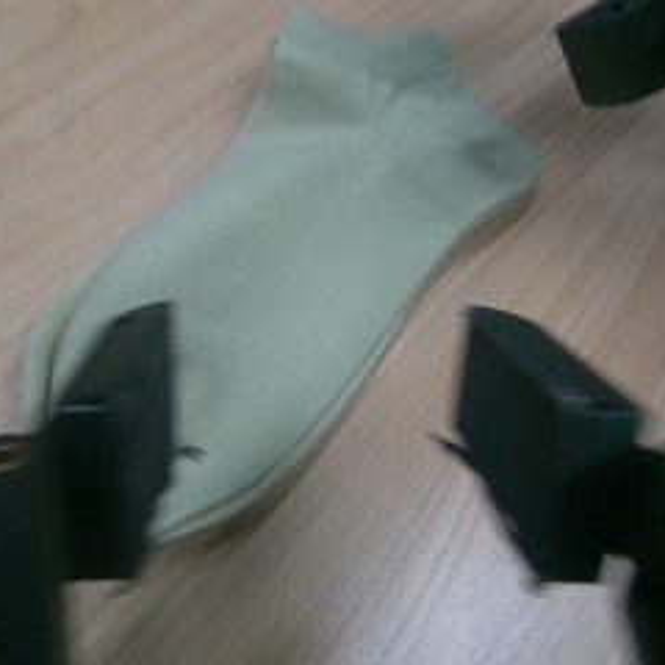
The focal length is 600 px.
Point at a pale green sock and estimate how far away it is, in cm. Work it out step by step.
Position in the image: (300, 264)
Edge pixels: (184, 192), (378, 357)
Apparent size = sqrt((378 - 184)^2 + (357 - 192)^2) = 255 px
Real size: about 7.7 cm
Distance = focal length * real size / apparent size = 600 * 7.7 / 255 = 18.1 cm
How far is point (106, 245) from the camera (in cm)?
17.5
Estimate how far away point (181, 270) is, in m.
0.166
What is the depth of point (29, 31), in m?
0.214
